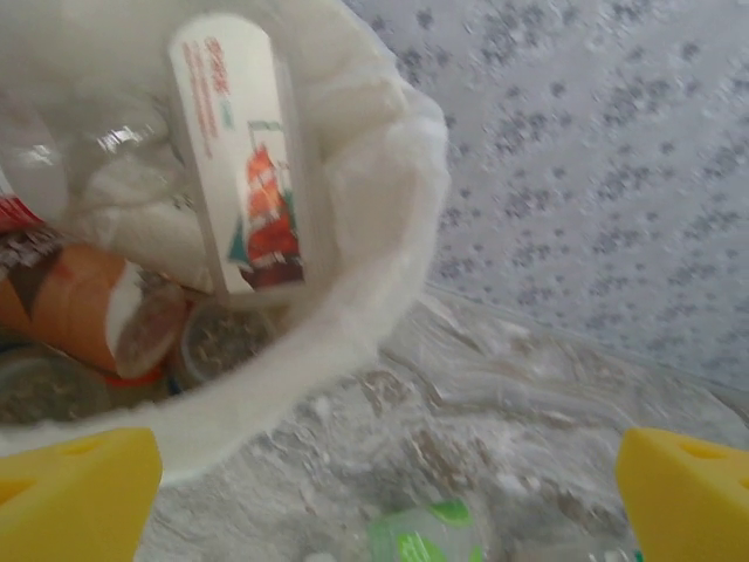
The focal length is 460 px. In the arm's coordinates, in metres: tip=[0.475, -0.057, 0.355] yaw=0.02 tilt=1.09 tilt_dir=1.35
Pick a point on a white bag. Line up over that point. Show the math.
White bag: pixel (380, 131)
Spot straight below the gripper: (206, 550)
Gap right in the image ≈ 0.015 m
Gap up in the image ≈ 0.152 m
Image right, in the arm's axes = (cos(yaw), sin(yaw)) = (cos(0.02), sin(0.02)) = (1.000, 0.020)
Image up, in the arm's axes = (-sin(yaw), cos(yaw)) = (-0.020, 1.000)
Move = gap right * image right + gap up * image up = 0.015 * (1.000, 0.020) + 0.152 * (-0.020, 1.000) = (0.012, 0.152) m
New position = tip + move = (0.475, -0.057) + (0.012, 0.152) = (0.487, 0.095) m
Distance to move = sqrt(0.012^2 + 0.152^2) = 0.152 m
Lined up before moving (within 0.02 m)? 0.152 >= 0.02, so no
